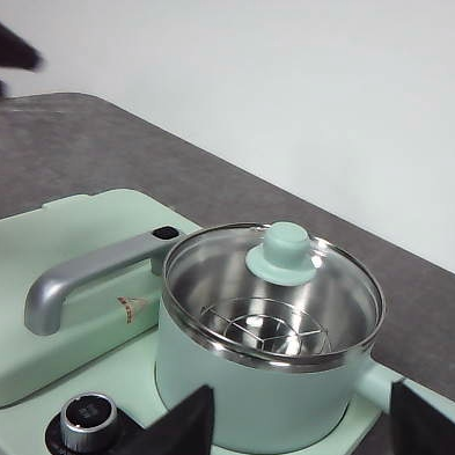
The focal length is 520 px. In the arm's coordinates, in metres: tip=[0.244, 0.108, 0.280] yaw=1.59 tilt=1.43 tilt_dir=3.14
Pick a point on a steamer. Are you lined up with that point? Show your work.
Steamer: at (258, 400)
Where the gripper would land if it went straight down: below the picture
Gap right in the picture ≈ -0.001 m
Gap up in the picture ≈ 0.156 m
Picture right, in the arm's axes = (cos(yaw), sin(yaw)) = (cos(1.59), sin(1.59)) = (-0.019, 1.000)
Picture up, in the arm's axes = (-sin(yaw), cos(yaw)) = (-1.000, -0.019)
Move = gap right × picture right + gap up × picture up = -0.001 × (-0.019, 1.000) + 0.156 × (-1.000, -0.019) = (-0.156, -0.004) m
Target = tip + move = (0.244, 0.108) + (-0.156, -0.004) = (0.088, 0.104) m
Length of the move = √((-0.156)² + (-0.004)²) = 0.156 m
Lined up (within 0.02 m)? 0.156 ≥ 0.02, so no
